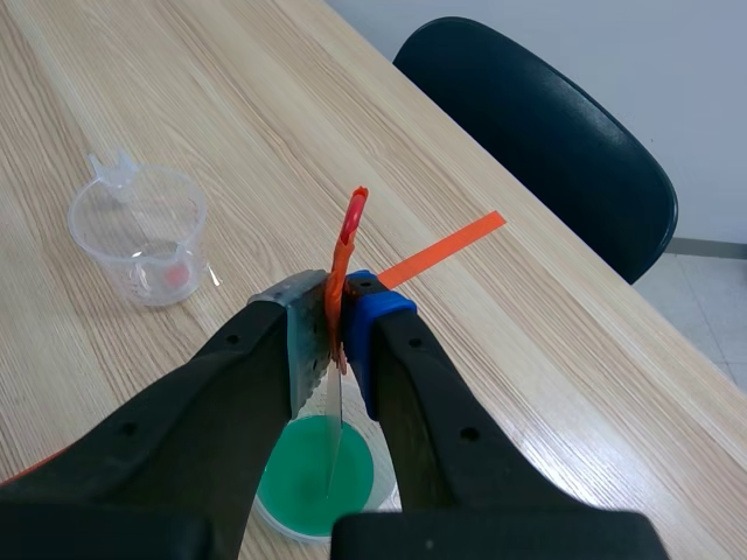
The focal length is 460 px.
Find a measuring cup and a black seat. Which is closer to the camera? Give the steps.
Measuring cup: pixel (135, 218), depth ≈ 42.1 cm
Black seat: pixel (549, 133), depth ≈ 56.1 cm
Comparison: 42.1 < 56.1
Closer to the camera: measuring cup
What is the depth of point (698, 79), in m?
1.022
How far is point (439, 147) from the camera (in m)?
0.561
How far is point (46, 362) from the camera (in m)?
0.347
